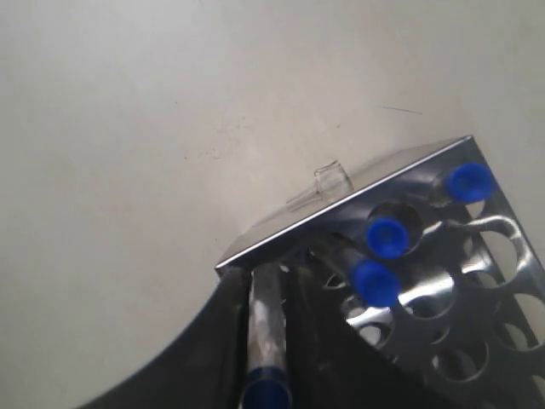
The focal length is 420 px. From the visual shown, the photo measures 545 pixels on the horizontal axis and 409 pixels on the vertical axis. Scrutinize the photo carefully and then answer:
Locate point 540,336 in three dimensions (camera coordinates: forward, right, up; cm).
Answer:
(16.0, 10.2, -5.7)

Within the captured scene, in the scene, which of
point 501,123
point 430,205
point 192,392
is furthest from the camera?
point 501,123

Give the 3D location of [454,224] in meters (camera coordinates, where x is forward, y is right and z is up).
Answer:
(0.158, 0.068, -0.014)

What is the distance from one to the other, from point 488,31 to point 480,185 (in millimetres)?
164

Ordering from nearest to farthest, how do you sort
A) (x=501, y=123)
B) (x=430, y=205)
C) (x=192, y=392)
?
(x=192, y=392) < (x=430, y=205) < (x=501, y=123)

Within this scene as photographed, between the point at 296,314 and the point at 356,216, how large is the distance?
0.073 meters

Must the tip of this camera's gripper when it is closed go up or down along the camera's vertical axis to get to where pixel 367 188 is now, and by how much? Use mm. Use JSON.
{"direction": "up", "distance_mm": 31}

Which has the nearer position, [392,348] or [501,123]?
[392,348]

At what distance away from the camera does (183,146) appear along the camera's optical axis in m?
0.248

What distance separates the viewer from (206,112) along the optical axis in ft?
0.814

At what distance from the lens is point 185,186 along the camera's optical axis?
0.811 ft

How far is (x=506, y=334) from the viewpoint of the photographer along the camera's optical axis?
16.0 centimetres

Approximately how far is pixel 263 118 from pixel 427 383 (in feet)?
0.519

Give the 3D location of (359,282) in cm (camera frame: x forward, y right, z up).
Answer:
(12.6, 2.6, -2.8)

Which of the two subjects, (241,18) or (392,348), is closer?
(392,348)

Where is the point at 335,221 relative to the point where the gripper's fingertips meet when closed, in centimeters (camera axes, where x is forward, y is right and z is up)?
(3.9, 2.5, 1.9)

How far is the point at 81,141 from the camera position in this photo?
0.816ft

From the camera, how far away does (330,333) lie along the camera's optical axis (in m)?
0.083

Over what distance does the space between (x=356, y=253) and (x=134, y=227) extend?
0.149 metres

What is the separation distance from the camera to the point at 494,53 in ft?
0.810

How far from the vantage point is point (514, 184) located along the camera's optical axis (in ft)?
0.804

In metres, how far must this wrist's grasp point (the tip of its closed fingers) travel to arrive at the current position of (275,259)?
0.039

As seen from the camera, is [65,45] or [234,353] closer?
[234,353]

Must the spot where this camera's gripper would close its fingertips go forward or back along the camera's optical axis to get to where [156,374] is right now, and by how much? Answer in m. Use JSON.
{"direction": "back", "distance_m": 0.053}

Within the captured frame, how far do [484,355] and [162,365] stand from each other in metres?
0.137

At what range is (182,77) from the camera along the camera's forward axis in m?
0.249

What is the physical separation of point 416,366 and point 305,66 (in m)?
0.169
